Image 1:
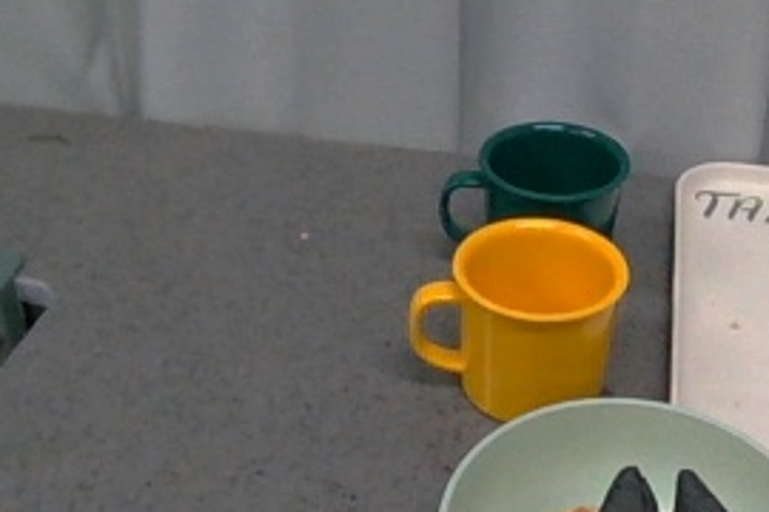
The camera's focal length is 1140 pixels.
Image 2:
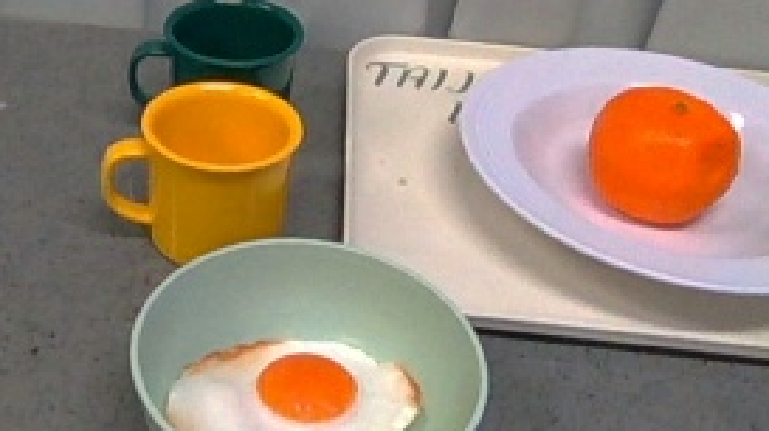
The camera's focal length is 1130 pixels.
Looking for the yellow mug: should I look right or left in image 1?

right

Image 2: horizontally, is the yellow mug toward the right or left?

left

